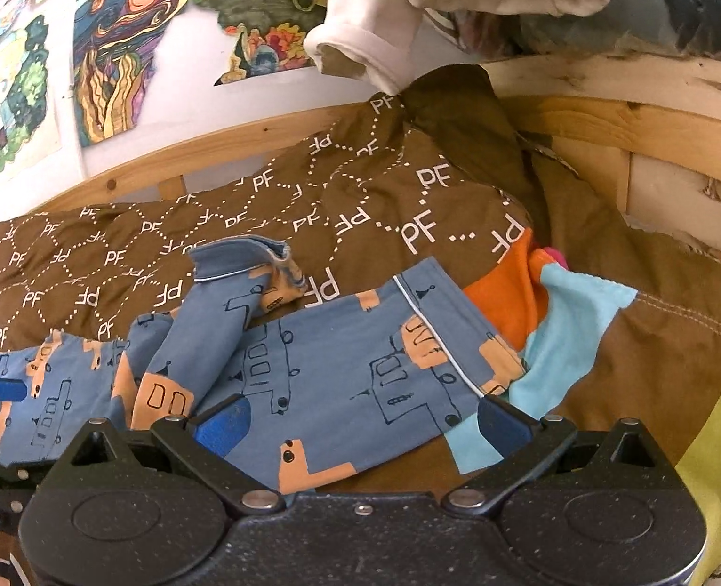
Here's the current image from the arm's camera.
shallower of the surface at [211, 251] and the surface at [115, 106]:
surface at [211, 251]
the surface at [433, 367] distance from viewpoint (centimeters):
19.4
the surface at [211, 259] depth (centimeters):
30.2
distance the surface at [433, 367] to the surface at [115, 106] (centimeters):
67.3
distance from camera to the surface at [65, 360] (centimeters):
26.2
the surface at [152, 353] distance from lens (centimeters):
24.1
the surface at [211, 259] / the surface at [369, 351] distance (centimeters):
17.5
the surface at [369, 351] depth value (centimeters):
22.7
